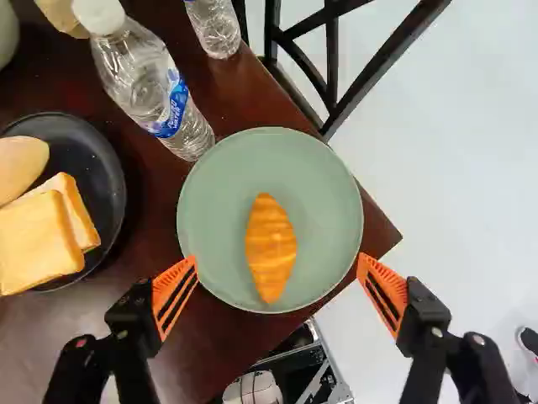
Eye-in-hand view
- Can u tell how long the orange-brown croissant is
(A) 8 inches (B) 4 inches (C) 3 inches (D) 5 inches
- D
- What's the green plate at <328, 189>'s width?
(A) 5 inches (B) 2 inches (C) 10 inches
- C
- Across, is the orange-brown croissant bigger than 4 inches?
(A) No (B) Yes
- A
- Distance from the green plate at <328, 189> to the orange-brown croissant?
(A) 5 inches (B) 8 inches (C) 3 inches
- A
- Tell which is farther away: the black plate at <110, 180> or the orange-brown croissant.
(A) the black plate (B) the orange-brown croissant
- A
